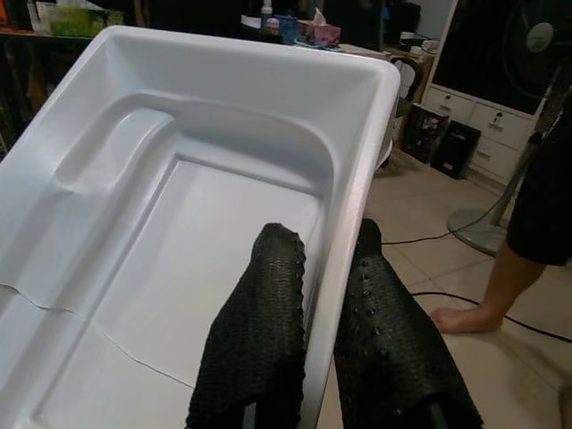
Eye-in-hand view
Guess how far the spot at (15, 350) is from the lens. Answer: 0.122 meters
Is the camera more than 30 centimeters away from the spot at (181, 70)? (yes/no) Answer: no
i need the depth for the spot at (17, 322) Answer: 0.123 meters
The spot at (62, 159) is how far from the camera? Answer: 0.132 meters
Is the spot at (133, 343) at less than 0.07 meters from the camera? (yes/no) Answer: no
